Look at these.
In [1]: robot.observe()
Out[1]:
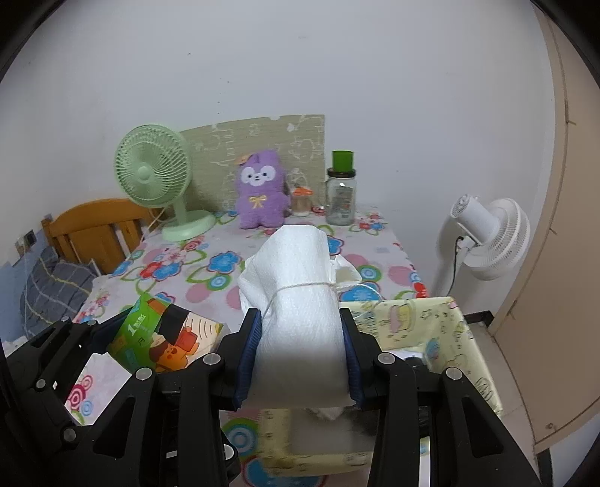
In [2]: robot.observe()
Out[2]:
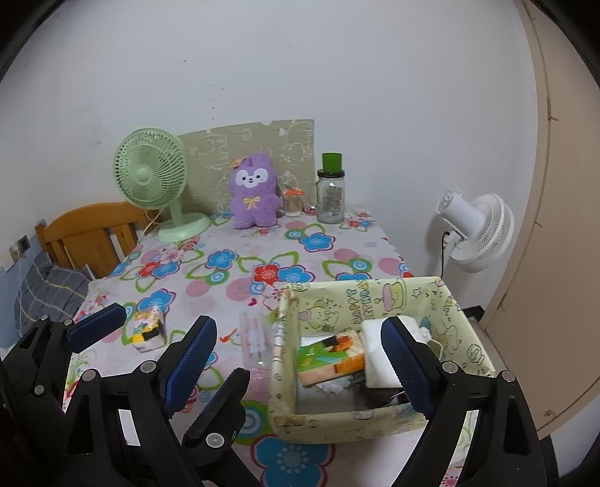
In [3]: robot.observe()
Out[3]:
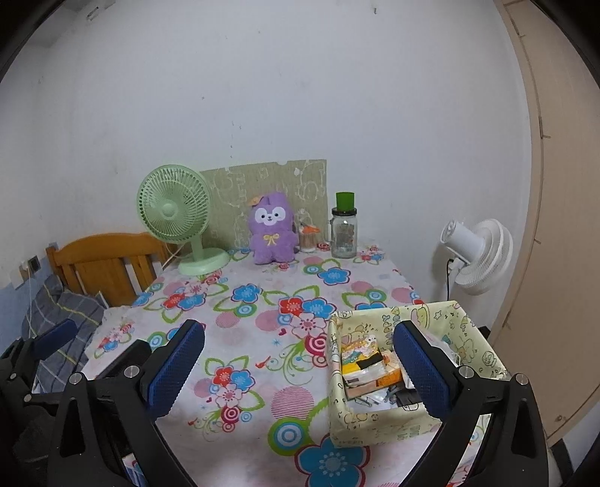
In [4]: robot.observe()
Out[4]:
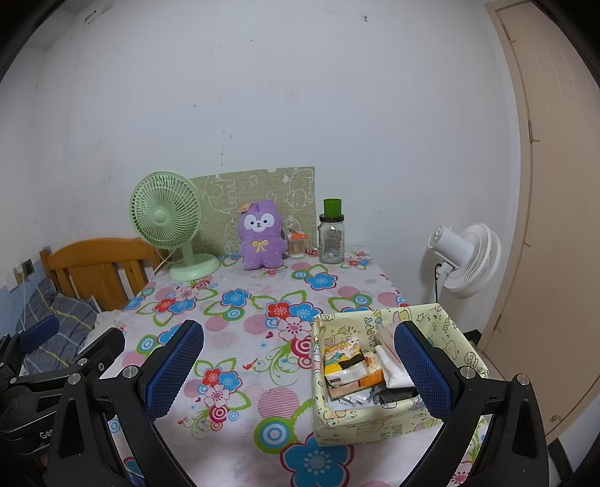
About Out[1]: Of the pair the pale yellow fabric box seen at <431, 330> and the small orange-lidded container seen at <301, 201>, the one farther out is the small orange-lidded container.
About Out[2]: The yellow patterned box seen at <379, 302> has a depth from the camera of 0.261 metres.
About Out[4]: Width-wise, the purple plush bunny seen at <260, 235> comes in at 0.135 metres.
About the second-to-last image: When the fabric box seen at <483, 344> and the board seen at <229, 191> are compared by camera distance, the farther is the board.
